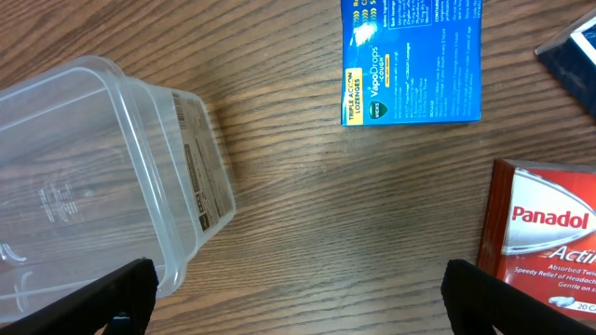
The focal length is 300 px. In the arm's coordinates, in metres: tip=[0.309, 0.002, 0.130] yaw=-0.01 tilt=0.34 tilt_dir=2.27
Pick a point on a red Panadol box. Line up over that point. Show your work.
Red Panadol box: pixel (549, 243)
Where the gripper would land: (337, 180)
Offset right in the image ≈ 0.127 m
Offset up in the image ≈ -0.023 m
Image right, in the arm's axes = (cos(yaw), sin(yaw)) = (cos(-0.01), sin(-0.01)) = (1.000, -0.010)
Image up, in the arm's axes = (-sin(yaw), cos(yaw)) = (0.010, 1.000)
Move = offset right · image right + offset up · image up = 0.127 · (1.000, -0.010) + (-0.023) · (0.010, 1.000) = (0.127, -0.024) m
New position = tip + move = (0.309, 0.002) + (0.127, -0.024) = (0.436, -0.022) m
Length of the move = √(0.127² + (-0.024)²) = 0.129 m
Lined up to begin with (within 0.02 m)? 0.129 ≥ 0.02, so no
